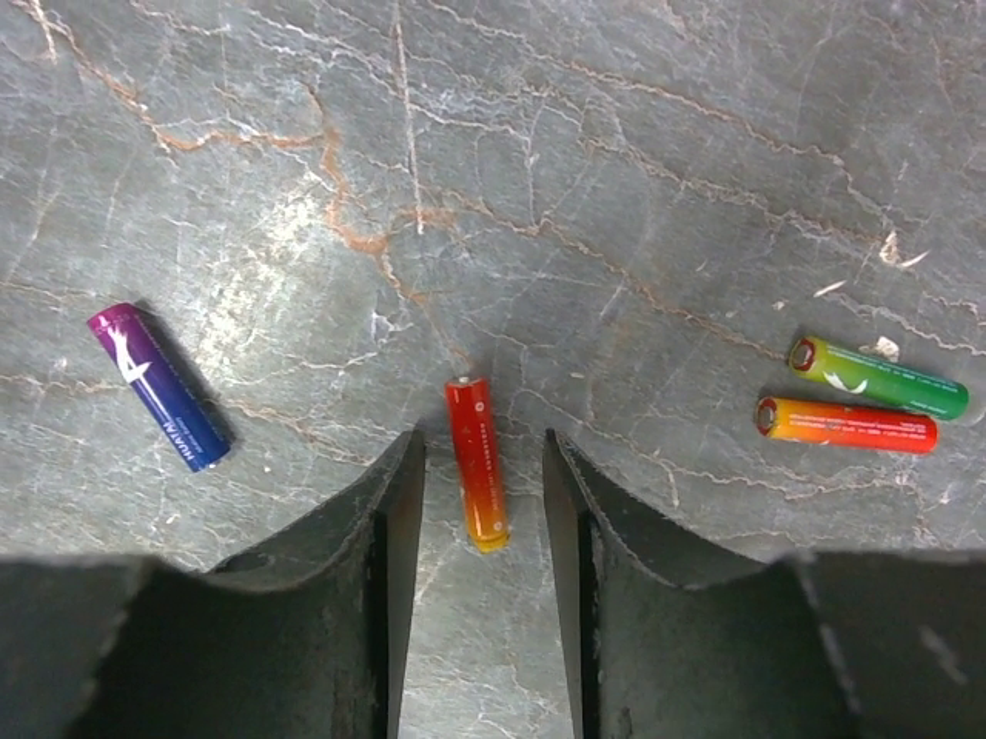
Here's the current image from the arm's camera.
For alignment with the orange battery at (781, 419), what lateral step should the arm take? Looks like 2.9 inches to the right.
Where does the purple-blue battery at (117, 327) sit laterally compared with the fingertips? Maybe 3.2 inches to the left.
Which way is the green battery at (865, 376) from the gripper, left or right? That's right.
